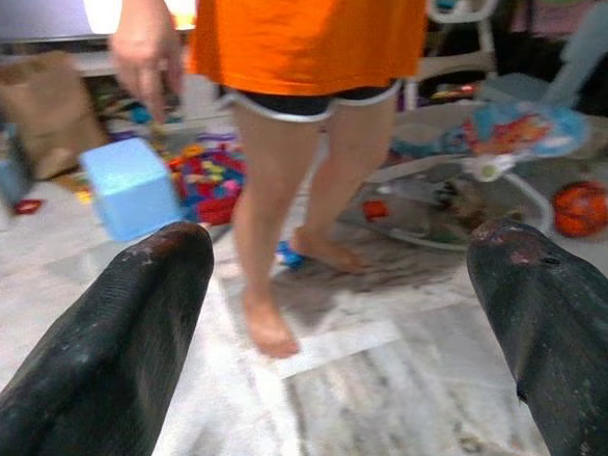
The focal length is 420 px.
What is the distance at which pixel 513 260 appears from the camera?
0.081 meters

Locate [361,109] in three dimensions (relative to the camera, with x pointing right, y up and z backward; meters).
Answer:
(0.102, 0.212, -0.751)

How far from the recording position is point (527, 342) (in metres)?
0.078

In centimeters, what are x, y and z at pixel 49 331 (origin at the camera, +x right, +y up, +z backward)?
(-3.8, -1.5, -6.4)

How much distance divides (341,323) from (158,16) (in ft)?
2.463

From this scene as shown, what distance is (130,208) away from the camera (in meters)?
1.188

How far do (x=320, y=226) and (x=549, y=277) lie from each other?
1.004 m

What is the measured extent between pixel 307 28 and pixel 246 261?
1.700 ft

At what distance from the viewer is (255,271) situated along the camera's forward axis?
92.3 cm

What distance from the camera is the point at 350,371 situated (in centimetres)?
92.7

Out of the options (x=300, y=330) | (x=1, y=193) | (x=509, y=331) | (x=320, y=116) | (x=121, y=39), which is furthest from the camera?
(x=1, y=193)

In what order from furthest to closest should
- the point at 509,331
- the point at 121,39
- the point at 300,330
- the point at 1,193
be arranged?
the point at 1,193
the point at 300,330
the point at 121,39
the point at 509,331

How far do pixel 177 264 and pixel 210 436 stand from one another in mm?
856

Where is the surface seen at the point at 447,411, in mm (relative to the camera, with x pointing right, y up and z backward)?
(295, -378, -864)

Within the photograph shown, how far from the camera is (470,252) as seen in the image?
9.9cm

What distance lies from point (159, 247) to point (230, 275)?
107.3 centimetres

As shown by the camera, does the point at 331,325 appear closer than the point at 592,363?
No

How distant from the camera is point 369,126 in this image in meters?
0.788

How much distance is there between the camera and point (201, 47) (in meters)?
0.593

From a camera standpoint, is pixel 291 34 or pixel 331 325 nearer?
pixel 291 34

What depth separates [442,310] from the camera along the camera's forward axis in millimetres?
1055

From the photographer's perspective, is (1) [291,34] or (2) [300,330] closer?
(1) [291,34]

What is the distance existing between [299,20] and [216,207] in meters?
0.821
